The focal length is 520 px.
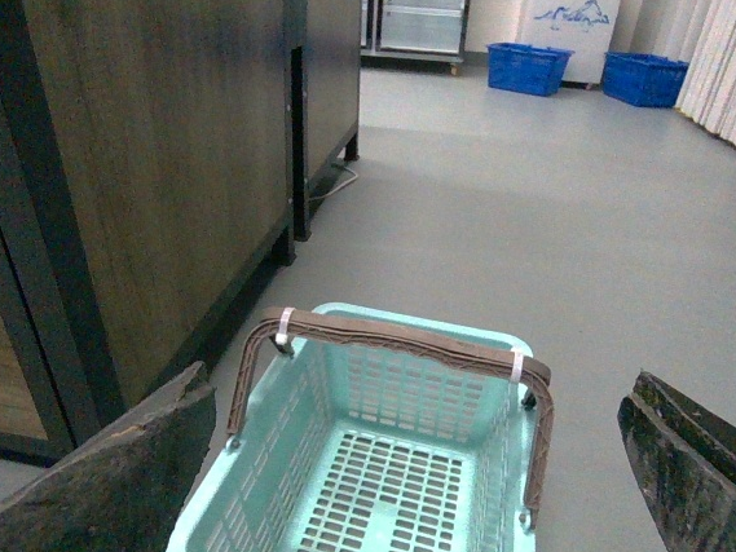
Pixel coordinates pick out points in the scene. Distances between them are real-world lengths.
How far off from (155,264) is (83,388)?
161 mm

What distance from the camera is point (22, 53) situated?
39.4 cm

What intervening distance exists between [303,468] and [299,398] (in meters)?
0.101

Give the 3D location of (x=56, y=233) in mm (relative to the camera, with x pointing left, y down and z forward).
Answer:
(274, -38, 454)

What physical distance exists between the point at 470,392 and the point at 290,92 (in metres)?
0.697

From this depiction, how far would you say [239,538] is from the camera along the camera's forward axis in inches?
19.19

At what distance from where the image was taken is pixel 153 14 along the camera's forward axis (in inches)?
21.97

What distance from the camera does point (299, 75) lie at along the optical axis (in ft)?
3.431

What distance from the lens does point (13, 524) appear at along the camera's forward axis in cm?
6.2

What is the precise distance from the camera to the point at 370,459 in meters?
0.705

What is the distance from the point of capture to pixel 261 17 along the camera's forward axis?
0.852 metres

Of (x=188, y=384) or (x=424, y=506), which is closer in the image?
(x=188, y=384)

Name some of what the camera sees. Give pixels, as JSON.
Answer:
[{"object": "dark wood cabinet", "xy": [157, 153]}]

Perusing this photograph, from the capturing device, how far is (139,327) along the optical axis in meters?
0.593

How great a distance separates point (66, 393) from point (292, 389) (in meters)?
0.237

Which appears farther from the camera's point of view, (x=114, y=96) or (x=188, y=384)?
(x=114, y=96)

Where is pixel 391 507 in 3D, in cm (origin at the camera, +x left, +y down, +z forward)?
(-2.9, 29.1, 64.6)

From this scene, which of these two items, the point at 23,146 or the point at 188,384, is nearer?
the point at 188,384
